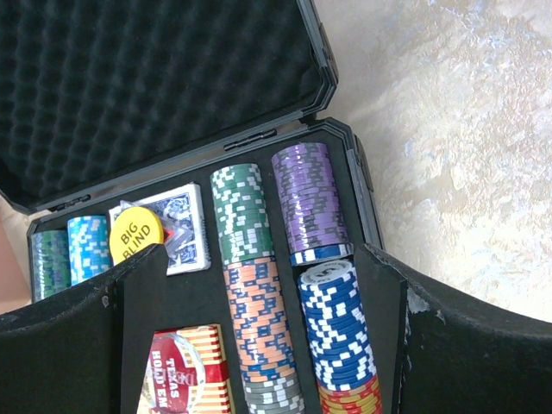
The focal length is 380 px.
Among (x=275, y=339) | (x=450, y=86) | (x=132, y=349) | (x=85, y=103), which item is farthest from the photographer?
(x=85, y=103)

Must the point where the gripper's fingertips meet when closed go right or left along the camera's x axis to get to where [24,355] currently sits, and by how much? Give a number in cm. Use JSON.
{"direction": "left", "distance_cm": 3.5}

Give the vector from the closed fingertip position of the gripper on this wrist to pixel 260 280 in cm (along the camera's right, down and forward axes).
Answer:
(-0.4, 3.1, 9.7)

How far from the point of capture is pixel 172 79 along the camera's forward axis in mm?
282

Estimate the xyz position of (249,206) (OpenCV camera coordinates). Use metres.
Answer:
(-0.018, 0.000, 0.257)

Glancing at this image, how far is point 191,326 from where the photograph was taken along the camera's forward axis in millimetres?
279

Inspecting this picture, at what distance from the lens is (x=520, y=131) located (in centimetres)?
25.5

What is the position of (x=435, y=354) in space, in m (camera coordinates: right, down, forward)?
(0.035, 0.033, 0.082)

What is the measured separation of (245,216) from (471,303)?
7.08 inches

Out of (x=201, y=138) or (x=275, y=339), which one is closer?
(x=275, y=339)

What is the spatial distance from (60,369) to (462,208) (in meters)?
0.261

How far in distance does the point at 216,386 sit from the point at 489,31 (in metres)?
0.316

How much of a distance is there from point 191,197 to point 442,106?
7.79 inches

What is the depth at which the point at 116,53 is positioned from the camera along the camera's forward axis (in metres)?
0.279

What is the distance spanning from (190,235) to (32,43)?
0.196m

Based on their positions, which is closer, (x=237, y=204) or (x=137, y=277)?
(x=137, y=277)

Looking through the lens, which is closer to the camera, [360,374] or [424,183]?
[360,374]

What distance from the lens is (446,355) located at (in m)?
0.078

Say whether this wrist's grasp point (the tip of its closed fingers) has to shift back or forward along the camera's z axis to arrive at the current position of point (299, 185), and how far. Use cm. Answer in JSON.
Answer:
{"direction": "forward", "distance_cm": 9.2}

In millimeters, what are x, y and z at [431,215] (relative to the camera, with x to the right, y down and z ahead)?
(111, 6, 271)

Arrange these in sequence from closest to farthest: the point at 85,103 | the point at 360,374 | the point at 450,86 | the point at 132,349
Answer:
1. the point at 132,349
2. the point at 360,374
3. the point at 450,86
4. the point at 85,103

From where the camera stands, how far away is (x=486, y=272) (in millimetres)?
254

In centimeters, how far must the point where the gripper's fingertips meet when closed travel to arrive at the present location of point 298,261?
9.0

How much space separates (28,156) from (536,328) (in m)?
0.405

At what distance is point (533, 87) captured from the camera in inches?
10.04

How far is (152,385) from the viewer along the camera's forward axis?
0.275 m

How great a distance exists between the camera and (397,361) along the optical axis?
106 millimetres
